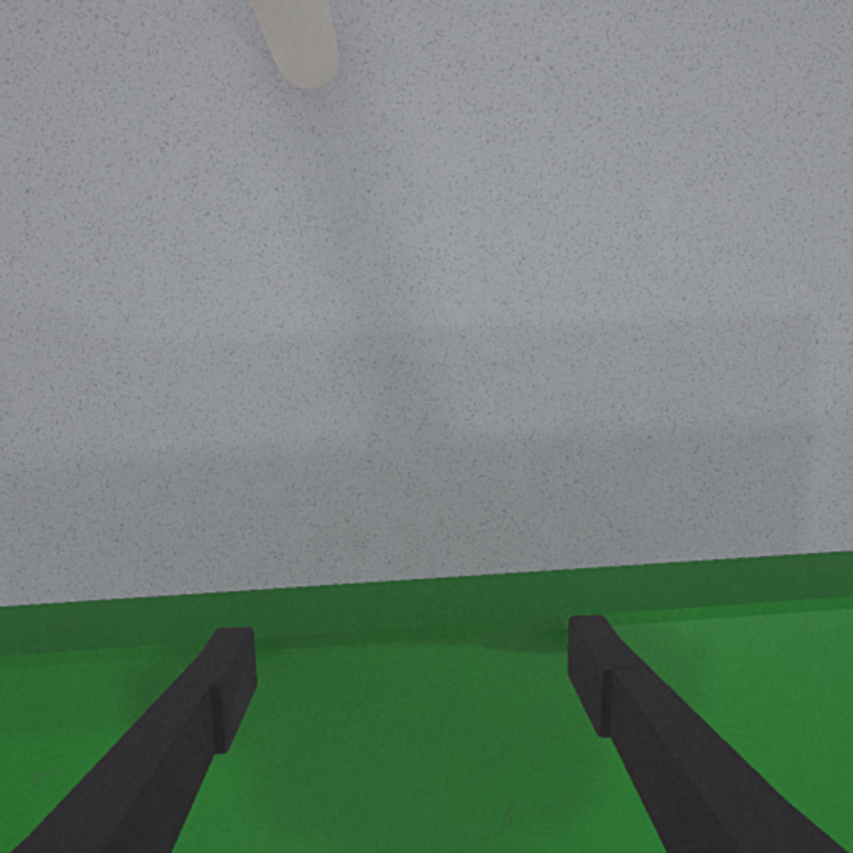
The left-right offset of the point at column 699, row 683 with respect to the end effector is 6.8 cm right.
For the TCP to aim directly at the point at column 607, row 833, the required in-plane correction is 4.7 cm right and 5.4 cm down.
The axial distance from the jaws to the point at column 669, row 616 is 0.9 cm.
